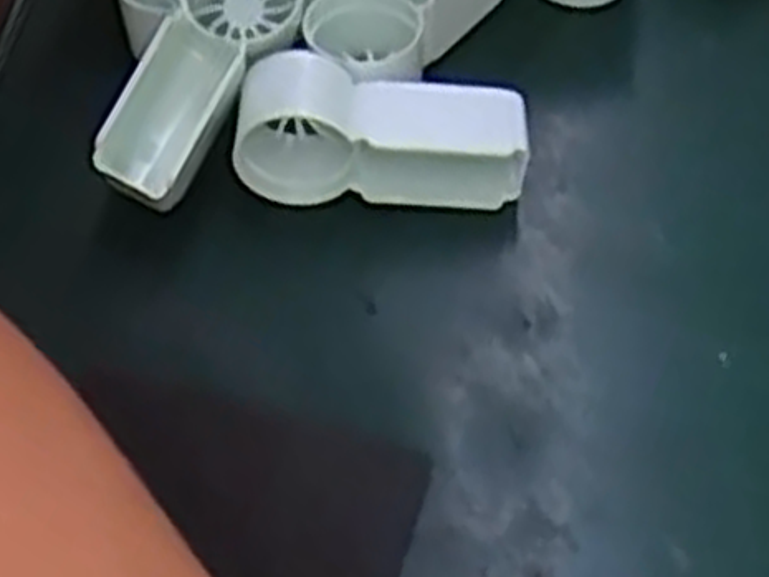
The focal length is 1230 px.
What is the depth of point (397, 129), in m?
0.39
